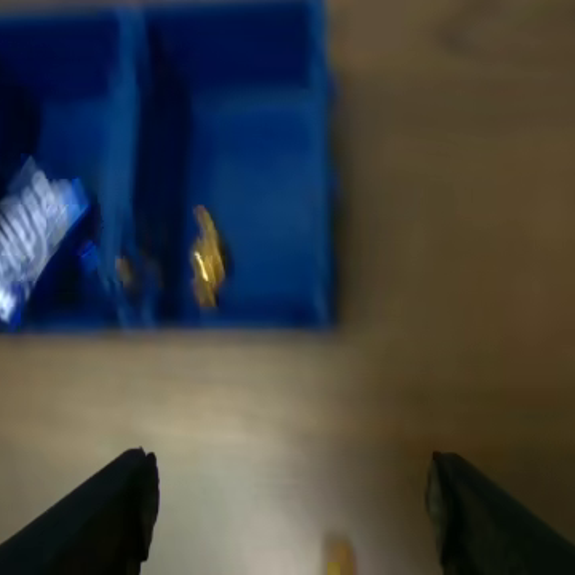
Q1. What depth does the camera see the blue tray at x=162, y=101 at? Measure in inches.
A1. 11.1

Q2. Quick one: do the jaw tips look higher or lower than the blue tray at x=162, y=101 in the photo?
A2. lower

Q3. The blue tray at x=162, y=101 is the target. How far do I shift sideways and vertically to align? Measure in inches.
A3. left by 3.1 / up by 1.2

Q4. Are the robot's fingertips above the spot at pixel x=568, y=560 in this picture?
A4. yes

